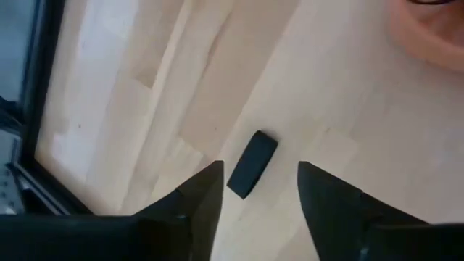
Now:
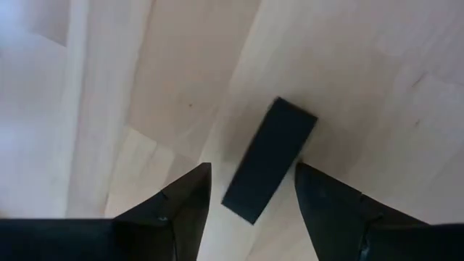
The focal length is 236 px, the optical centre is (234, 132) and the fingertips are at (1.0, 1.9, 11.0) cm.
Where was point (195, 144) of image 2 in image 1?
[215, 149]
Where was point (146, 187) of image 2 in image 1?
[182, 173]
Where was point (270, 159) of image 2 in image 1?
[254, 161]
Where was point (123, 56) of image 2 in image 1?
[182, 99]
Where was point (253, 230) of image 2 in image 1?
[243, 204]
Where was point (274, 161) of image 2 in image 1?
[256, 162]
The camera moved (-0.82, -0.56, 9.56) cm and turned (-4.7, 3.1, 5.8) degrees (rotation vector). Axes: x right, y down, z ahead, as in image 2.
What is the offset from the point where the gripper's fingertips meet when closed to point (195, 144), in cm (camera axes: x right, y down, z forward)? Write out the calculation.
In image 1: (215, 149)
Lens distortion: small, but the parallax is too slight for a reliable depth
Estimated depth ≈ 11.9 cm
Right of the camera = (x - centre x) × depth / focal length = (195 - 234) × 11.9 / 236 = -2.0 cm
Down from the camera = (y - centre y) × depth / focal length = (144 - 132) × 11.9 / 236 = 0.6 cm
From the fingertips = (right, down, depth) - fingertips = (-2.0, 0.6, 11.9) - (1.0, 1.9, 11.0) = (-3.0, -1.3, 0.9) cm
Between the fingers? maybe
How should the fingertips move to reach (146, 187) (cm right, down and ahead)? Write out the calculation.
In image 1: (182, 173)
Lens distortion: small
Without the rotation = (182, 173) rotated by (4.7, -3.1, -5.8) degrees = (173, 159)
Disparity in y = 159 - 187 = -28 px
Pixels from centre = 159 - 132 = 27 px
Depth = (focal length × move down - pixels from centre × move ahead) / disparity = (236 × (-0.56) - 27 × 9.56) / (-28) = (-132.16 - 258.12) / (-28) = -390.28 / (-28) = 13.9 cm
Right of the camera = (x - centre x) × depth / focal length = (146 - 234) × 13.9 / 236 = -5.2 cm
Down from the camera = (y - centre y) × depth / focal length = (187 - 132) × 13.9 / 236 = 3.2 cm
From the fingertips = (right, down, depth) - fingertips = (-5.2, 3.2, 13.9) - (1.0, 1.9, 11.0) = (-6.2, 1.3, 2.9) cm
Between the fingers? no
